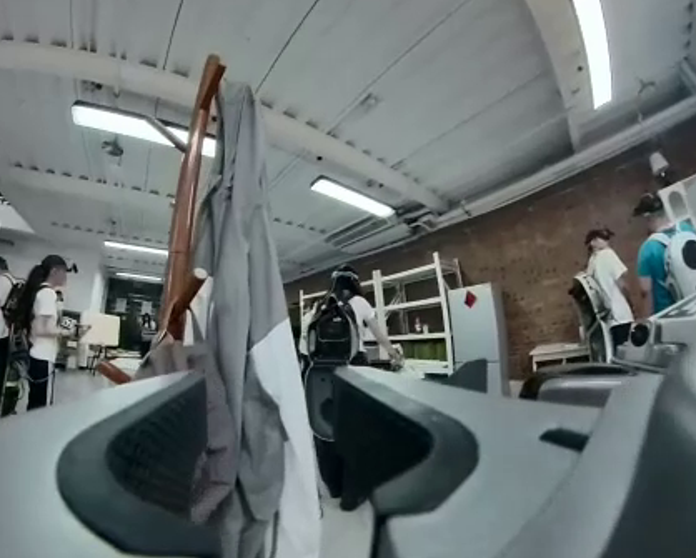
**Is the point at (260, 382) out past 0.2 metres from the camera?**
Yep

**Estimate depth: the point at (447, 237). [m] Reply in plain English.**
From where the picture was taken, the point at (447, 237) is about 3.79 metres away.

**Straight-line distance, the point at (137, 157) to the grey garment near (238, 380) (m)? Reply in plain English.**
In the real scene, the point at (137, 157) and the grey garment near (238, 380) are separated by 2.84 metres, point to point.

